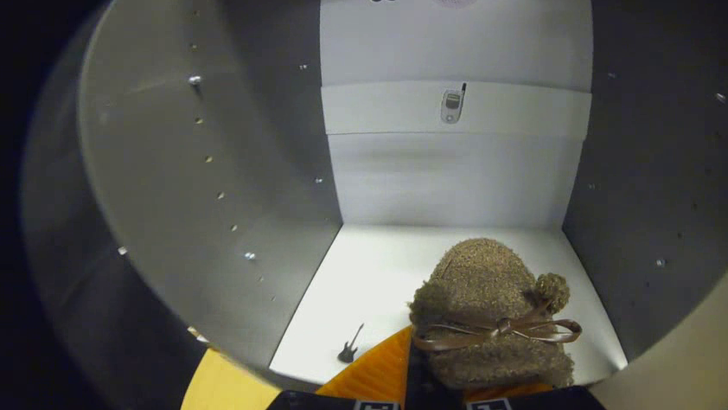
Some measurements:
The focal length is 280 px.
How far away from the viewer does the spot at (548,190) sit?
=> 12.9 inches
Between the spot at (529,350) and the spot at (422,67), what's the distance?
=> 13.1 inches
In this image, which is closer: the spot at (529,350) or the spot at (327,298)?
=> The spot at (529,350)
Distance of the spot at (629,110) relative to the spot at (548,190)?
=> 7.3 inches
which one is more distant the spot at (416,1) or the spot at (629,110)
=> The spot at (416,1)
